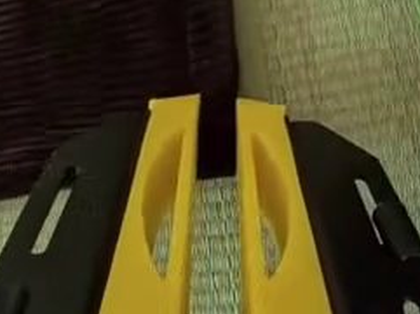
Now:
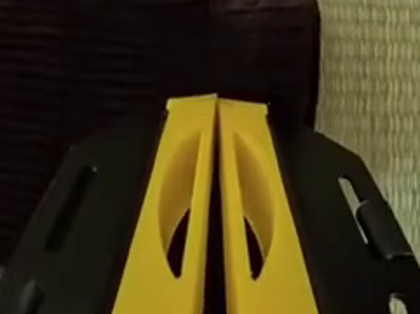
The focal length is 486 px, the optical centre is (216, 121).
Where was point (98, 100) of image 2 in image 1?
out of view
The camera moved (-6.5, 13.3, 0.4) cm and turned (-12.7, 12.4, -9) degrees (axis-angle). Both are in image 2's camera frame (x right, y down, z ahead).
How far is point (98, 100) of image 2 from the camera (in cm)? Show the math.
Same point in image 1: out of view, so can't triangulate
Depth ≈ 18.3 cm
